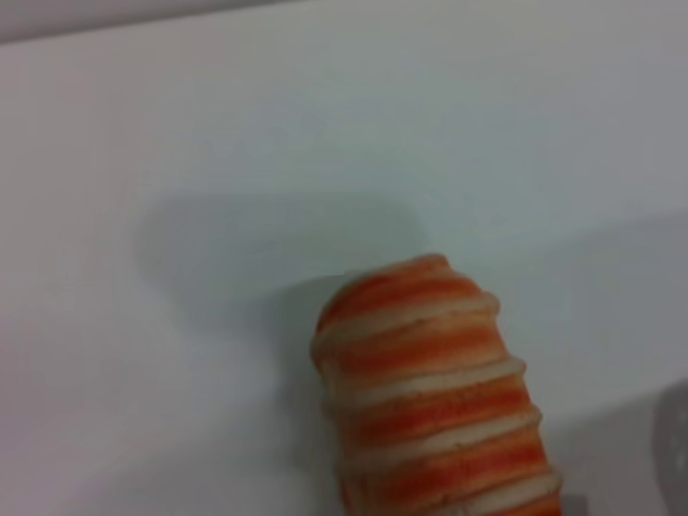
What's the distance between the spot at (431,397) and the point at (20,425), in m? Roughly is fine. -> around 0.14 meters
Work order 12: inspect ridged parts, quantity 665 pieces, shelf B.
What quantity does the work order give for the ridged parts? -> 665 pieces
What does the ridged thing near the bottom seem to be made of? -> It seems to be made of a soft, rubbery or plastic material.
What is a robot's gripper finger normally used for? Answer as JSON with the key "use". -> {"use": "gripping and holding objects"}
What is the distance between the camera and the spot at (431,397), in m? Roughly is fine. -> around 0.18 meters
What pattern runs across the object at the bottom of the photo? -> Raised crosswise stripes
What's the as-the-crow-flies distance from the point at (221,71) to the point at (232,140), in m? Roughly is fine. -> around 0.03 meters
